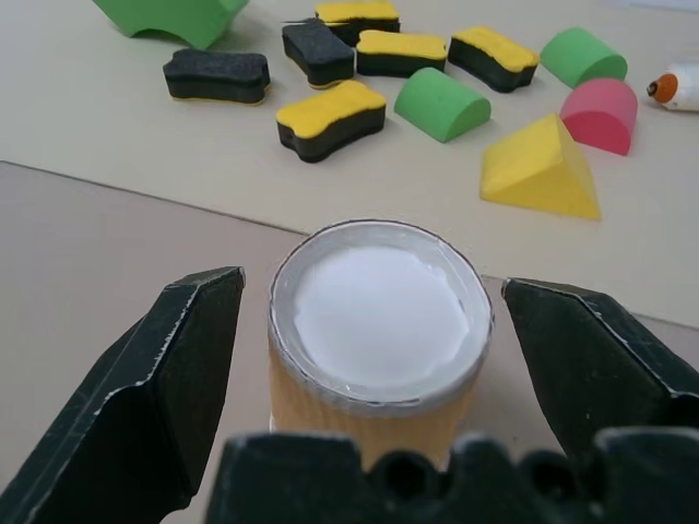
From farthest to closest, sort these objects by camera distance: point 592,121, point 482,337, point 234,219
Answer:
point 592,121 → point 234,219 → point 482,337

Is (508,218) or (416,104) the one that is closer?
(508,218)

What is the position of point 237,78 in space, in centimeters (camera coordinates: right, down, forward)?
(-7.1, -12.2, 28.7)

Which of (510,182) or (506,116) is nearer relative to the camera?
(510,182)

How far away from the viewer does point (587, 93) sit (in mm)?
288

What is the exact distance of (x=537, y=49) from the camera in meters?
0.375

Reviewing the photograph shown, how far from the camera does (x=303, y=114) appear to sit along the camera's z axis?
0.258m

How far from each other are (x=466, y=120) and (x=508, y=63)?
0.073 metres

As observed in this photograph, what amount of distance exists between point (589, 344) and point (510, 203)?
18.3 centimetres

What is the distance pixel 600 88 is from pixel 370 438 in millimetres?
302

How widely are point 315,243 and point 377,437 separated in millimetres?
45

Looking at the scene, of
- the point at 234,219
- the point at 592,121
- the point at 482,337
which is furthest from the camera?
the point at 592,121

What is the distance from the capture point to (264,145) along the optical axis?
27.0 centimetres

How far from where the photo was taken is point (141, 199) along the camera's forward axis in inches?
9.25

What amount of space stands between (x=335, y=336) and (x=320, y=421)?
0.018 m

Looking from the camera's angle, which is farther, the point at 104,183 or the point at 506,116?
the point at 506,116

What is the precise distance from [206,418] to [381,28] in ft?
1.199

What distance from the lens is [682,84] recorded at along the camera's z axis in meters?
0.302

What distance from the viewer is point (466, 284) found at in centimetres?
9.3

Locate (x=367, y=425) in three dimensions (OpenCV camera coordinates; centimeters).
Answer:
(0.4, 3.1, 8.2)

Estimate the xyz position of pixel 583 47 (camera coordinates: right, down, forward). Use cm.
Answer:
(18.4, -16.5, 32.9)

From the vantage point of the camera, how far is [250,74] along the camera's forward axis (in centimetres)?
28.9

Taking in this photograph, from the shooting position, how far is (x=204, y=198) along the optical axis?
0.776 ft
